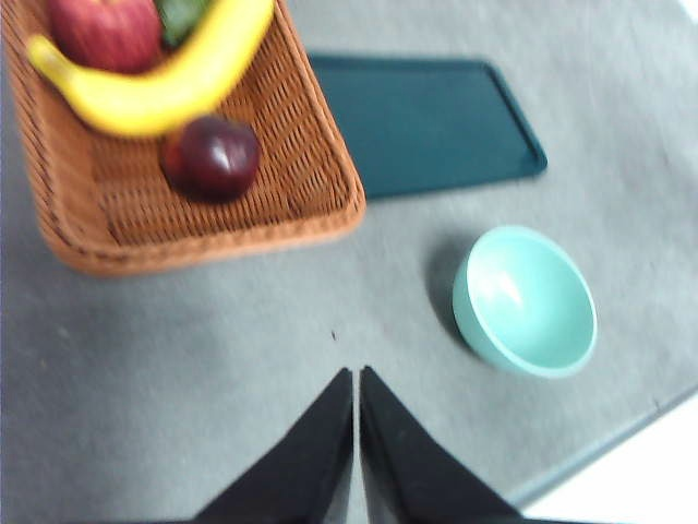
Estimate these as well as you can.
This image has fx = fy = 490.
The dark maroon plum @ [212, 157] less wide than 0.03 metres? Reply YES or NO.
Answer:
NO
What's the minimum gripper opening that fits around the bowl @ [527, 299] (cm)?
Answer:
About 11.7 centimetres, judging by the image.
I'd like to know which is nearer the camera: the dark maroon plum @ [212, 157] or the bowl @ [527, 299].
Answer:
The dark maroon plum is the nearer one.
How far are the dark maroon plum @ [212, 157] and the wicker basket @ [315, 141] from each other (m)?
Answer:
That's roughly 0.089 metres.
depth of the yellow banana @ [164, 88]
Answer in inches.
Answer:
About 13.2 inches from the camera.
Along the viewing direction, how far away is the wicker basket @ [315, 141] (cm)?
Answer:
36.8 centimetres.
